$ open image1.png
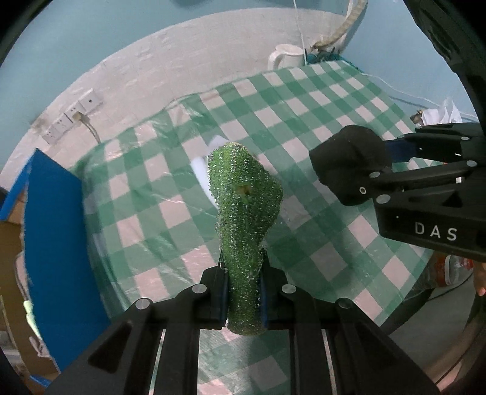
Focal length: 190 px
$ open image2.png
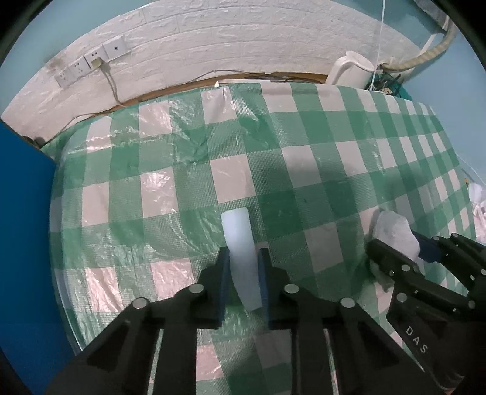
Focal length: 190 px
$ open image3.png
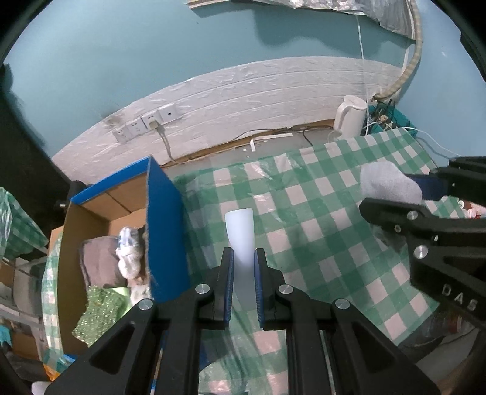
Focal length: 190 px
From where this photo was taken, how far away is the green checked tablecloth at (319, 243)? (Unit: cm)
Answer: I'd say 27.0 cm.
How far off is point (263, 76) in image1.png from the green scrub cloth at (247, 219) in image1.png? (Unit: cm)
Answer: approx 29.0 cm
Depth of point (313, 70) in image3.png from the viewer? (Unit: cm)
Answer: Its depth is about 62.9 cm.
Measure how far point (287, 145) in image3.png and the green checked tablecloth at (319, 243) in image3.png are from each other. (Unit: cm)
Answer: That's roughly 71.8 cm.
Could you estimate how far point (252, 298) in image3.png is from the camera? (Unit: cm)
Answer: Point (252, 298) in image3.png sits about 11.6 cm away.
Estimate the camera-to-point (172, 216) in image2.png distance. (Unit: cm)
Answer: About 12.9 cm from the camera.
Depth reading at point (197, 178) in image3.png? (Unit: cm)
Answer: Point (197, 178) in image3.png sits about 34.1 cm away.
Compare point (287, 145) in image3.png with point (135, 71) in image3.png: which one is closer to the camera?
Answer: The closer one is point (135, 71) in image3.png.
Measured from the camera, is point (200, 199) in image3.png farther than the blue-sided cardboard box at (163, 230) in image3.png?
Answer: Yes.
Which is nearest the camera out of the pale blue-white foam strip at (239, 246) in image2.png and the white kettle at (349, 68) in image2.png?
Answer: The nearer one is the pale blue-white foam strip.
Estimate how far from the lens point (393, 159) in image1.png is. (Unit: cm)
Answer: The camera is 11.0 cm from point (393, 159) in image1.png.
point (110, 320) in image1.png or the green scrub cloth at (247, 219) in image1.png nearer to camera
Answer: The green scrub cloth at (247, 219) in image1.png is closer.
